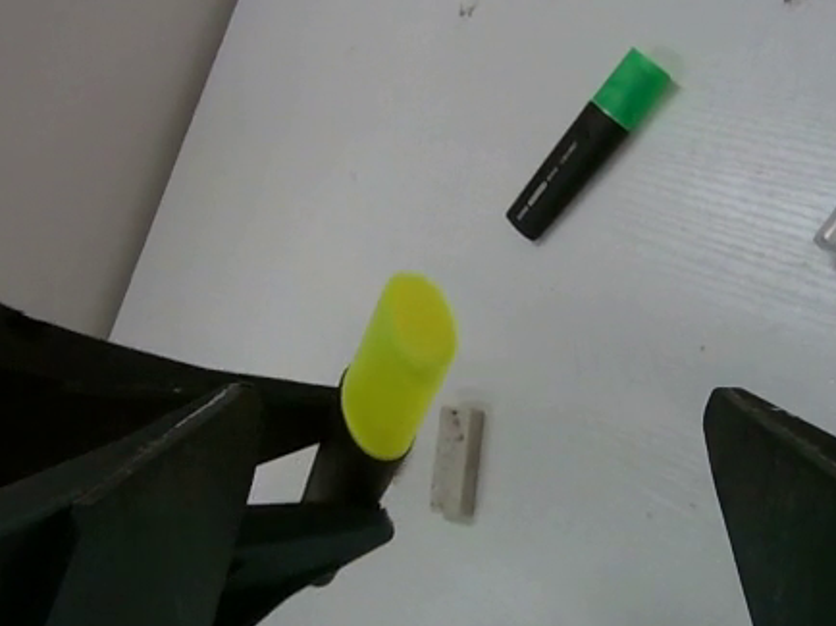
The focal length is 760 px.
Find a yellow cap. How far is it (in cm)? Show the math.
Position in the image: (393, 378)
Endpoints: (362, 447), (434, 288)
Size in the image = sqrt((434 - 362)^2 + (447 - 288)^2) = 175 px
Actual size ≈ 3.7 cm
Depth = focal length * actual size / size in the image = 760 * 3.7 / 175 = 16.1 cm
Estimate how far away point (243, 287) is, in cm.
55.2
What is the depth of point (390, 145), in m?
0.485
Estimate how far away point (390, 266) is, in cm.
45.9
